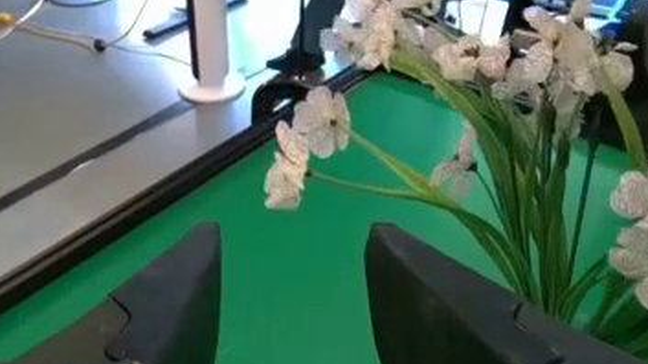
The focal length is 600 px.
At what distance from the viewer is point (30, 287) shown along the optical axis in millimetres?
485

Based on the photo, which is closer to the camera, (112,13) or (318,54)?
(318,54)

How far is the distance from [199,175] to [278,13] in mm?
2978

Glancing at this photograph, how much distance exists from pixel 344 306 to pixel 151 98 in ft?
7.443

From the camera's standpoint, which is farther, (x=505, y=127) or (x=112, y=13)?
(x=112, y=13)

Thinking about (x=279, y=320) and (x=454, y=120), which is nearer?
(x=279, y=320)

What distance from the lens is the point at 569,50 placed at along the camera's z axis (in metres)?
0.249

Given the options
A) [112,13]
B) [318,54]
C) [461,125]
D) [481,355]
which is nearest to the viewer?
[481,355]

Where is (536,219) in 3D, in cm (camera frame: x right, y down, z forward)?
(9.4, 1.6, 28.8)

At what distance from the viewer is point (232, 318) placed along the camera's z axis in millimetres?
483

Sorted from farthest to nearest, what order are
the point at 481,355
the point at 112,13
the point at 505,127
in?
the point at 112,13, the point at 505,127, the point at 481,355

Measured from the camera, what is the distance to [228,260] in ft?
1.756

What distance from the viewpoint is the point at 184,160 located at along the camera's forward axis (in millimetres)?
2195

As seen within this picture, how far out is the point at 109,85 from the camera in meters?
2.656

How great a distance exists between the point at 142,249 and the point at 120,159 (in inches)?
69.14

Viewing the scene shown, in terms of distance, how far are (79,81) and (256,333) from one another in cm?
253.2

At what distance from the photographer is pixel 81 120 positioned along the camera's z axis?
239.6cm

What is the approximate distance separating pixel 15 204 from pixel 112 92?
33.74 inches

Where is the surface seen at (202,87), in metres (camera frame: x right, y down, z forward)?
(-0.548, -0.425, 2.610)

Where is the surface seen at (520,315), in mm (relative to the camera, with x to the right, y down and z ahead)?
(23, 16, 76)

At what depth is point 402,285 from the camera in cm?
8.8

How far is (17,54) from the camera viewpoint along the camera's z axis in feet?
9.438
